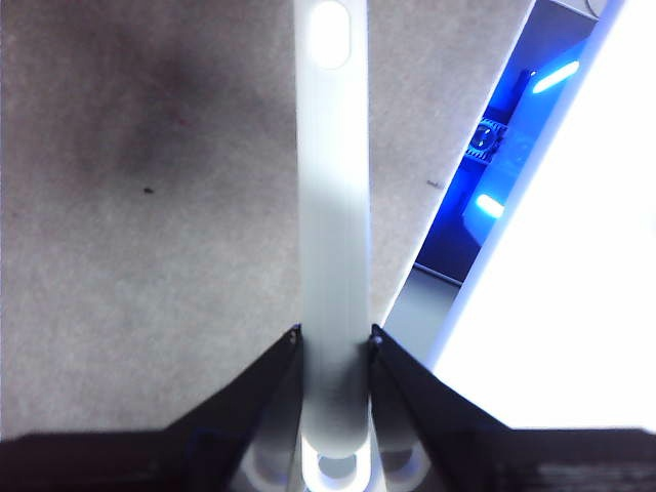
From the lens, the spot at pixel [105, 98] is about 24.8 centimetres away.
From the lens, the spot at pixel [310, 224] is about 11.3 centimetres away.
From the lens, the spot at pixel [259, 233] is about 26.3 centimetres away.
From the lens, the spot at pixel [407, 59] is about 24.1 centimetres away.
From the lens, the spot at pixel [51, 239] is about 26.5 centimetres away.
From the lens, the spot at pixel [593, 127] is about 24.7 centimetres away.
